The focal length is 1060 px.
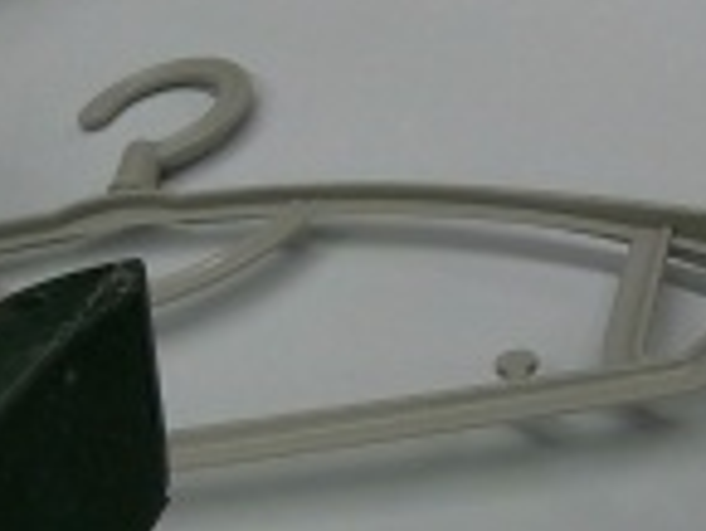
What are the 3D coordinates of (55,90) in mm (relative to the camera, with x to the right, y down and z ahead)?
(-105, -64, 406)

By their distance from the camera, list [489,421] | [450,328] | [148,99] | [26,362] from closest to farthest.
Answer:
[26,362] → [489,421] → [450,328] → [148,99]

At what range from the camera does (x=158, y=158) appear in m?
0.35

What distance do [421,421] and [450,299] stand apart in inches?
1.78

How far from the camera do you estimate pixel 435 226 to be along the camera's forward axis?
1.010ft

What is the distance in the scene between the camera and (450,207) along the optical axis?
307 mm

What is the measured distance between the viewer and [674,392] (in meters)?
0.24

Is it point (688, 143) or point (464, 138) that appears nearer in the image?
point (688, 143)

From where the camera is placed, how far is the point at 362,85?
0.37 meters

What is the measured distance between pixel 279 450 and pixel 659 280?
0.346 ft

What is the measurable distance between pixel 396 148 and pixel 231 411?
10.6 cm

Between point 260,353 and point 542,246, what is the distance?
82 millimetres

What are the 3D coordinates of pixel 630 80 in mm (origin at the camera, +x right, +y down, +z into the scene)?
(92, -61, 337)

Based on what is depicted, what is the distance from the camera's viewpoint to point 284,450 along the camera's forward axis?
25.9 cm

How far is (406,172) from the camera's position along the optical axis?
1.078ft

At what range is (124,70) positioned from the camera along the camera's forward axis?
408 mm

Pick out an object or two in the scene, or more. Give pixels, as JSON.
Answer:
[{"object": "hanger", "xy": [474, 226]}]

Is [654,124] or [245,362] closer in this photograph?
[245,362]
